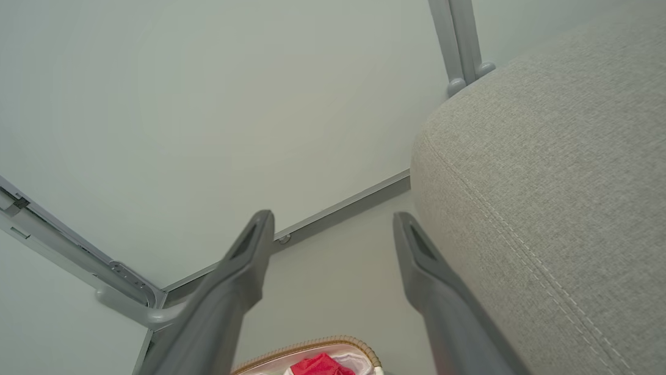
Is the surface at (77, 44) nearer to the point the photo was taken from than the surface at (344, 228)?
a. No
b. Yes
b. Yes
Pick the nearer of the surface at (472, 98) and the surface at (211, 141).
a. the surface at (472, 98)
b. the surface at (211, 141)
a. the surface at (472, 98)
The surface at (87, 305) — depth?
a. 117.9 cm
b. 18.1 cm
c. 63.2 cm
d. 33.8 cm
c. 63.2 cm
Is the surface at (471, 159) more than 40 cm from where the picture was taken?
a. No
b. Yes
a. No
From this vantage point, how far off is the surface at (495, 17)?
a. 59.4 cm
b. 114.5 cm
a. 59.4 cm
